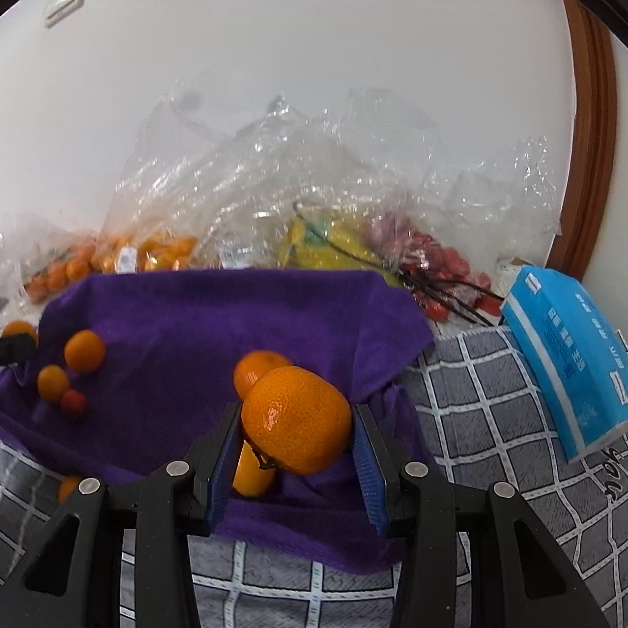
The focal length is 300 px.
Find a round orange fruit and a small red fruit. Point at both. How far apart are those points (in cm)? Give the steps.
Round orange fruit: at (295, 415), depth ~ 9.9 cm
Small red fruit: at (74, 404), depth ~ 18.6 cm
Gap across the image ~ 17.5 cm
Depth gap = 18.6 - 9.9 = 8.7 cm
Straight-line distance = sqrt(gap across the image**2 + depth gap**2) = sqrt(17.5**2 + 8.7**2) = 19.5 cm
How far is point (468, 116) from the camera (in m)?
0.268
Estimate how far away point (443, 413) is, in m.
0.191
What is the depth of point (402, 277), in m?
0.272
